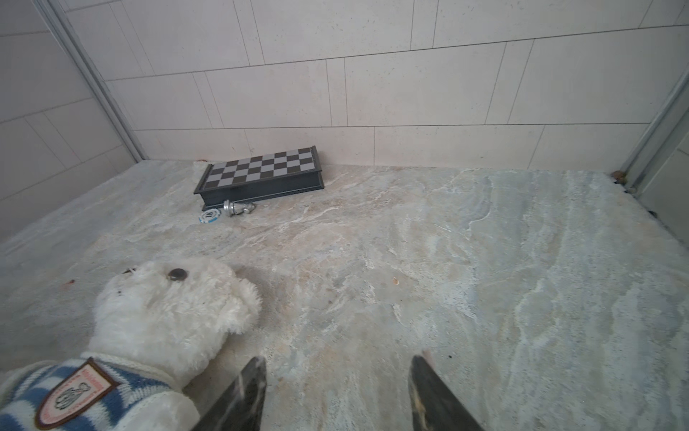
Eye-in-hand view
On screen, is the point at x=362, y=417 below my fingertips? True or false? True
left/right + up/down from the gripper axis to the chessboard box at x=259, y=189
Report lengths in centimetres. 14.0 cm left, then 5.9 cm down
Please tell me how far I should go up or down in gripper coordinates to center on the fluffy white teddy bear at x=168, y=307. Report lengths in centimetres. 6.4 cm down
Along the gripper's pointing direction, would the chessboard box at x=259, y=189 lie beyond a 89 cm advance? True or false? False
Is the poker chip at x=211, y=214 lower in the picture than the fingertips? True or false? False
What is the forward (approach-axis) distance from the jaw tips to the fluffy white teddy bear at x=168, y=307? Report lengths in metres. ~0.103 m
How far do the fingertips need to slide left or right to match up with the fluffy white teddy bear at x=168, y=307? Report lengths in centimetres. 14.2 cm left
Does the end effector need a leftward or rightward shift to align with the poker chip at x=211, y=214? Left
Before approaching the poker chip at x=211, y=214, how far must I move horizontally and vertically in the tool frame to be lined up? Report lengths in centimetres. 22.6 cm left, then 9.4 cm down
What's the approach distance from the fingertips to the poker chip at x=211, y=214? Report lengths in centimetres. ~37.2 cm
